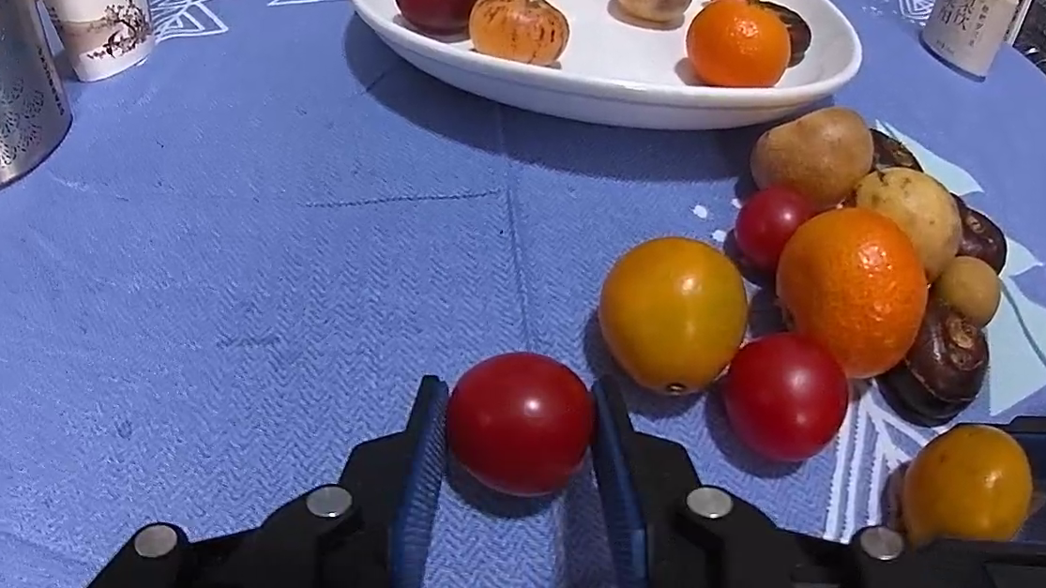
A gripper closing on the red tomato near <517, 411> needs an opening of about twenty-nine millimetres.
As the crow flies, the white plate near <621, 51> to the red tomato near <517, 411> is two hundred three millimetres.
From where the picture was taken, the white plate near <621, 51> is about two hundred fifty-eight millimetres away.
